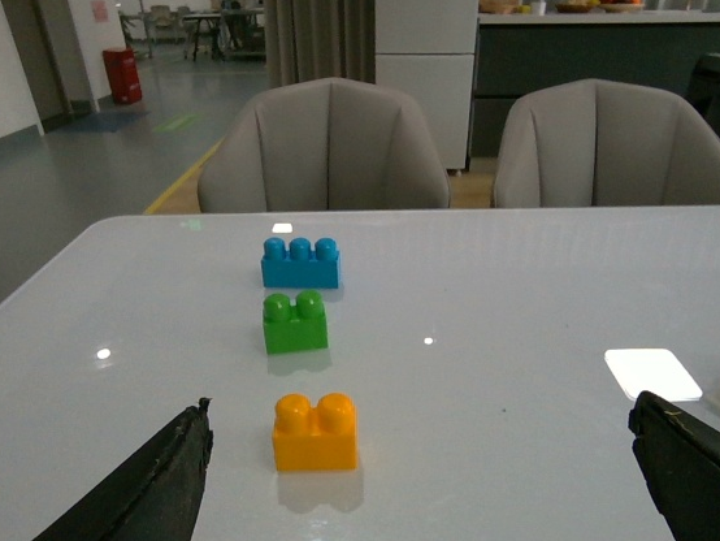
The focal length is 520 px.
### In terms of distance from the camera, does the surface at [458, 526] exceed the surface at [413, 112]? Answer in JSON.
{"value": false}

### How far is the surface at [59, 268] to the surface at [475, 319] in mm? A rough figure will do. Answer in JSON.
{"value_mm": 573}

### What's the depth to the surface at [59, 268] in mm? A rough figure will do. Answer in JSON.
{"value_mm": 725}

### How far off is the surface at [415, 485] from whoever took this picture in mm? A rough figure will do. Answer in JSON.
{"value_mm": 387}

